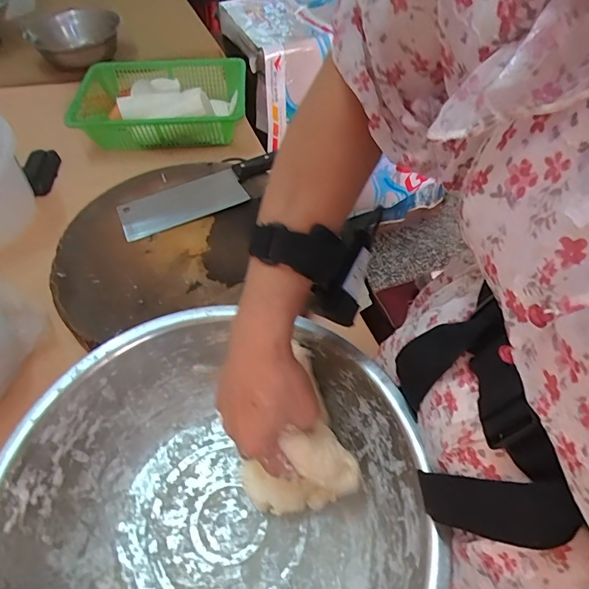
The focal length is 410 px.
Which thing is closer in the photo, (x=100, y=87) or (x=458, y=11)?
(x=458, y=11)

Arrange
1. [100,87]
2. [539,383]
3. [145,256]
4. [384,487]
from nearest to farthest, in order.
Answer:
[539,383]
[384,487]
[145,256]
[100,87]

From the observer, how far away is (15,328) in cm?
48.2

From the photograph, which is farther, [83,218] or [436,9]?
[83,218]

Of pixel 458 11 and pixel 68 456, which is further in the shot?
pixel 68 456

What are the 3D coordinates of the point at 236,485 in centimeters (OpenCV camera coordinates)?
(-5.8, 19.1, 41.1)

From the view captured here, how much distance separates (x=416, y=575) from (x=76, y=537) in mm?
290

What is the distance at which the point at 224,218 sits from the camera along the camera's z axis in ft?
1.938

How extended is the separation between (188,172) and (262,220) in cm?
42.7

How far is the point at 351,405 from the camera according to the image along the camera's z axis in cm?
40.6

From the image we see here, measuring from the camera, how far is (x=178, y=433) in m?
0.442

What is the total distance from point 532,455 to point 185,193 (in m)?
0.556

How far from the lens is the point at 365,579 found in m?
0.351

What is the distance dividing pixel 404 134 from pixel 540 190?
0.117m

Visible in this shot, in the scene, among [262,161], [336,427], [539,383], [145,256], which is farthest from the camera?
[262,161]

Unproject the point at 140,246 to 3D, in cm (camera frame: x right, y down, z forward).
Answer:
(-20.9, -6.5, 56.1)

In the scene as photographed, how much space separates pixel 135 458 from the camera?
0.423 meters

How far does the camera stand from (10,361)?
1.512 feet

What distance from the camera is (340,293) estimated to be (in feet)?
1.050

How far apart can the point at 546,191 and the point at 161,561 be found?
41.3 cm

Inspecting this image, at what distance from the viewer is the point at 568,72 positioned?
156 millimetres

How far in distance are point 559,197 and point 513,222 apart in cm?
1.9

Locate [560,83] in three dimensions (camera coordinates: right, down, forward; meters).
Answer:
(0.102, -0.081, 0.158)
